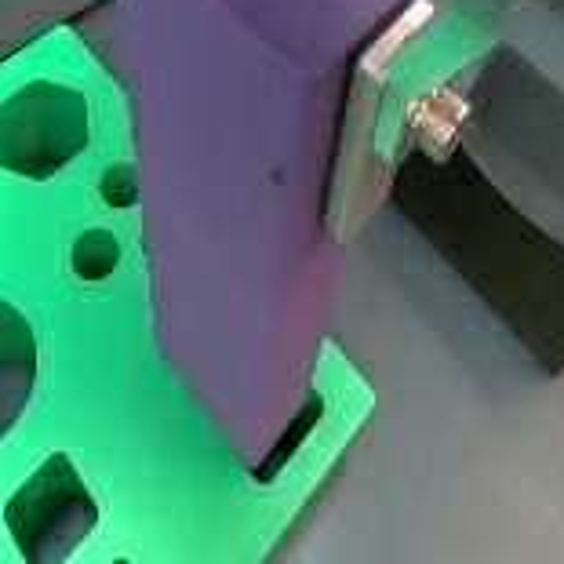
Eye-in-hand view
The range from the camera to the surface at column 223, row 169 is 133 mm.
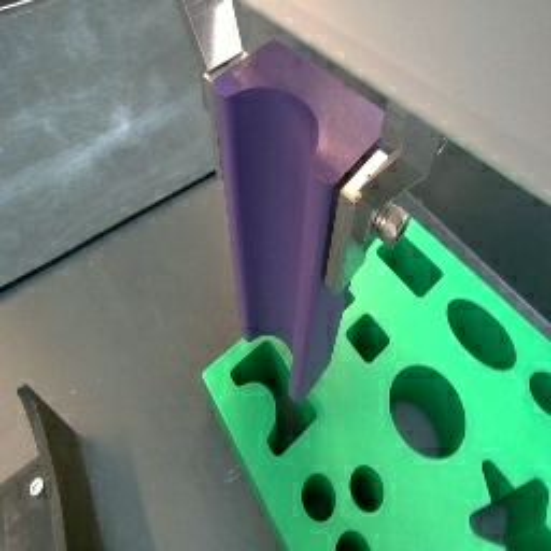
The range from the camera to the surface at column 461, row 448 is 225 mm.
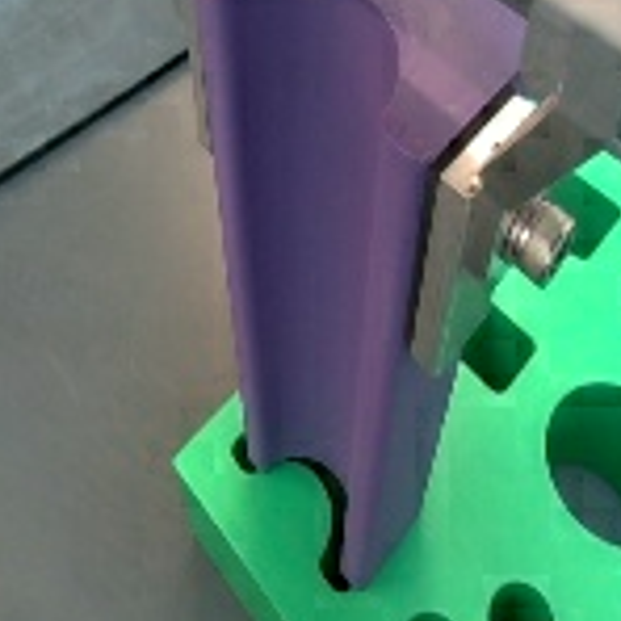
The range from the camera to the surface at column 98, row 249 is 367 mm.
